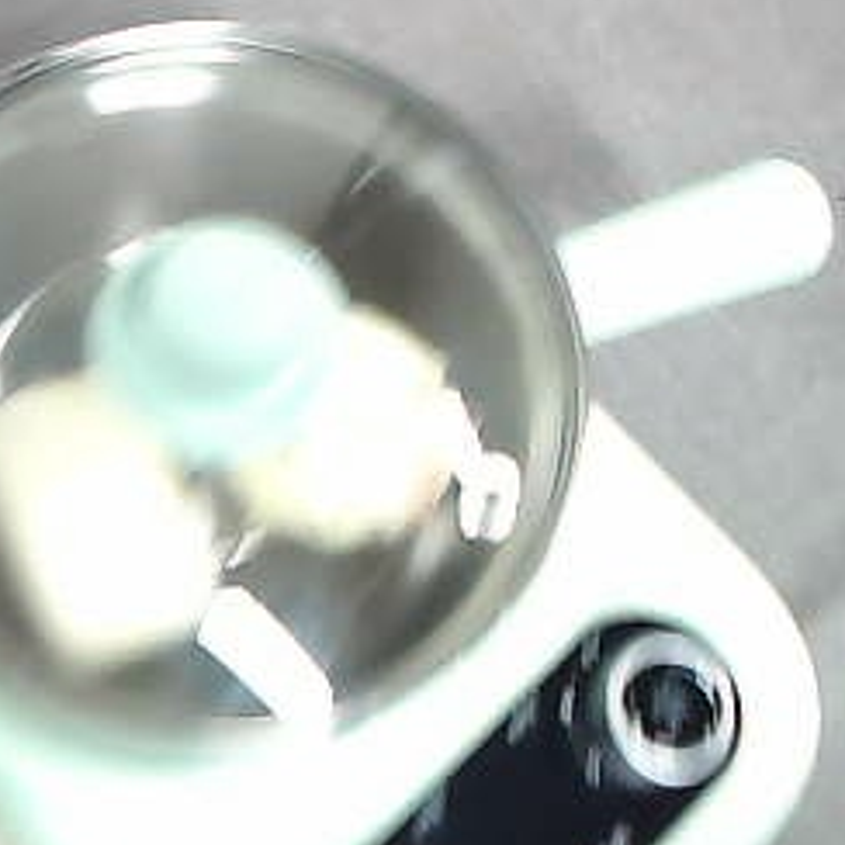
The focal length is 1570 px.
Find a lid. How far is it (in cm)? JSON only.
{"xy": [199, 341], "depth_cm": 28.5}
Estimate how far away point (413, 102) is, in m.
0.345
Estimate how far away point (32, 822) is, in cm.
36.5
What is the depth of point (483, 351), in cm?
33.4
